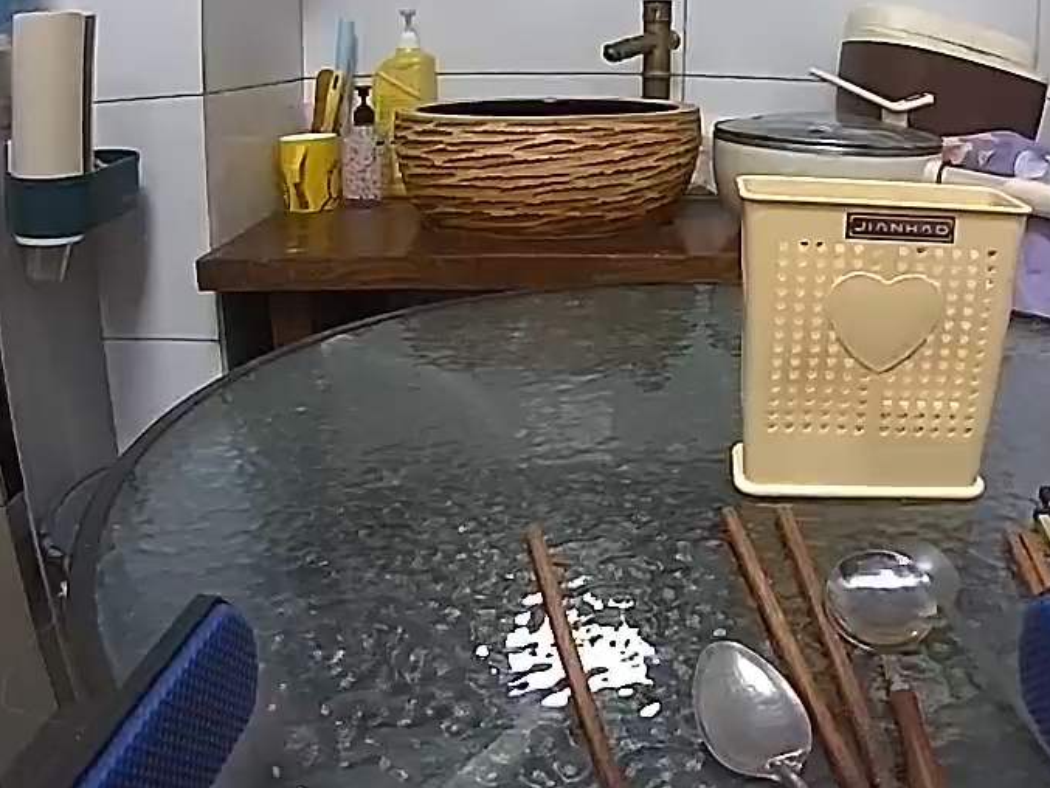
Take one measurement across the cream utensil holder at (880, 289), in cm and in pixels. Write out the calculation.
Real span ≈ 13.3 cm
Edges: (745, 335), (1003, 341)
Span in the image = √((1003 - 745)² + (341 - 335)²) = 258 px
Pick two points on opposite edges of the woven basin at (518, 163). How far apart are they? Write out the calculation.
Real span ≈ 35.9 cm
Edges: (399, 167), (695, 167)
Span in the image = 695 - 399 = 296 px
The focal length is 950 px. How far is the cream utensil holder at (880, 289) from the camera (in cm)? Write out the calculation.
Depth = focal length × real span / span in the image = 950 × 13.3 / 258 = 49.0 cm
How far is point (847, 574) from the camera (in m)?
0.377
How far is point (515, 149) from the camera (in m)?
1.038
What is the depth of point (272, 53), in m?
1.259
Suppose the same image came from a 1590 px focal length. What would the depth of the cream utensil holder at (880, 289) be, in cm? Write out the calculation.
Depth = focal length × real span / span in the image = 1590 × 13.3 / 258 = 82.0 cm
